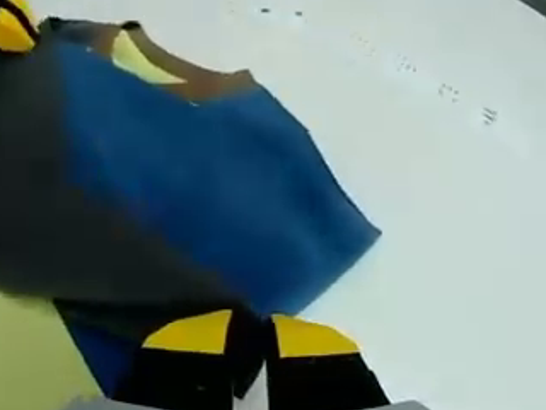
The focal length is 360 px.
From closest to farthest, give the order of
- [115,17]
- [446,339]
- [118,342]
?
[118,342]
[446,339]
[115,17]

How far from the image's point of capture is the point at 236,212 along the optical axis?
172 millimetres

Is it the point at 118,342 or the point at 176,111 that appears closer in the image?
the point at 118,342

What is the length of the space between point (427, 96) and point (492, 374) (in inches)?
8.34

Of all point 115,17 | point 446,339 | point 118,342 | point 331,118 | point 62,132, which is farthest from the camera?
point 115,17

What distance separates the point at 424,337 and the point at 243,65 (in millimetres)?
215

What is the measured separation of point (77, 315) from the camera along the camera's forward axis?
0.13 meters

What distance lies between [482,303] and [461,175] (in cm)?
9.0

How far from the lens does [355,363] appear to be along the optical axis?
0.08 m

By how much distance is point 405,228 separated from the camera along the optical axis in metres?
0.19

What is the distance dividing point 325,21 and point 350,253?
245mm

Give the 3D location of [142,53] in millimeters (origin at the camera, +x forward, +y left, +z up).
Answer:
(235, 96, 110)

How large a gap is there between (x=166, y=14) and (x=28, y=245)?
24.3cm

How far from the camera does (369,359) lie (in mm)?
147

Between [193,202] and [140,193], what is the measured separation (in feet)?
0.09

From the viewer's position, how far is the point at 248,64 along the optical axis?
0.25m

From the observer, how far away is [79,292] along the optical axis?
5.37 inches

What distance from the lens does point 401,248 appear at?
0.18 meters

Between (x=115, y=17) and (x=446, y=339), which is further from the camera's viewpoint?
(x=115, y=17)

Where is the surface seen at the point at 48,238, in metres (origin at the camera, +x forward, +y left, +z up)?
(0.146, 0.104, -0.019)

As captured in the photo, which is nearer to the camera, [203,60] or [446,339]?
[446,339]

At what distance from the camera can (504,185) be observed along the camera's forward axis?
0.725 feet

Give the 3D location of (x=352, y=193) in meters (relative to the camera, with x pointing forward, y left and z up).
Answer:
(0.198, -0.044, 0.005)
